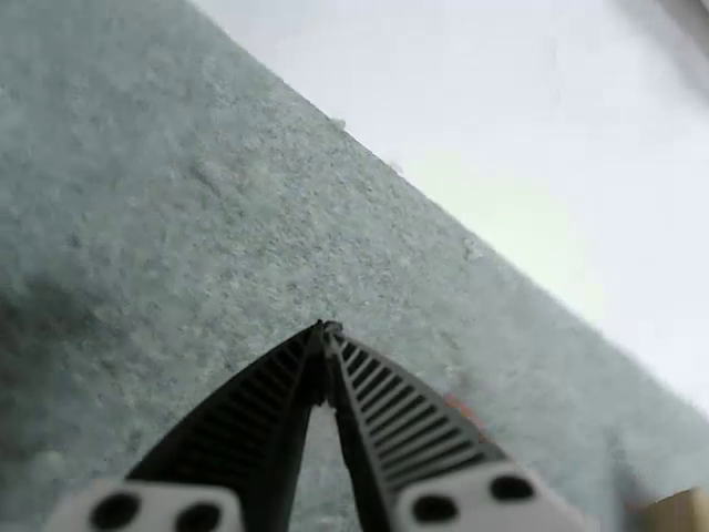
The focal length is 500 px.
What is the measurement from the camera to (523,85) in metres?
0.389

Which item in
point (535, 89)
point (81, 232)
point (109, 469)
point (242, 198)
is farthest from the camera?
point (535, 89)

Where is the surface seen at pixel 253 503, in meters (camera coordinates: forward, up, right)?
(0.076, -0.036, -0.015)

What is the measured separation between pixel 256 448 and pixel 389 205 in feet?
1.074

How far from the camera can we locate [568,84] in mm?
382

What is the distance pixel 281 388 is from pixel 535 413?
0.288m

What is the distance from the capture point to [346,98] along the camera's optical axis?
0.419 metres

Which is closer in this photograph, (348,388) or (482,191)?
(348,388)

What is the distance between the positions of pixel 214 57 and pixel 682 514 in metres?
0.447

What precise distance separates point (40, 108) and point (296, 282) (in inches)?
5.91

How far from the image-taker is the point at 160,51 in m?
0.329

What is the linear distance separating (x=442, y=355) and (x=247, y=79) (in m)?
0.248

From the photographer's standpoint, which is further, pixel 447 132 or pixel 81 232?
pixel 447 132

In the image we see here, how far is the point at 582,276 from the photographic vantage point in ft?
1.571

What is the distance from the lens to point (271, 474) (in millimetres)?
83

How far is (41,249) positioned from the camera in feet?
0.650

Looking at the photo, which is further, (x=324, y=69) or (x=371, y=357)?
(x=324, y=69)

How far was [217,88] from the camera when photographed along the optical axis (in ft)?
1.137

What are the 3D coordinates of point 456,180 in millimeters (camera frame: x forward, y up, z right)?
(444, 77, 91)

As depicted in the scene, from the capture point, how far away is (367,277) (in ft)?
1.057

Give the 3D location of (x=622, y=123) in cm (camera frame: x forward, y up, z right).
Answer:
(39.1, 11.2, 20.9)

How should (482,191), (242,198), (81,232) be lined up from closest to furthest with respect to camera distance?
(81,232), (242,198), (482,191)
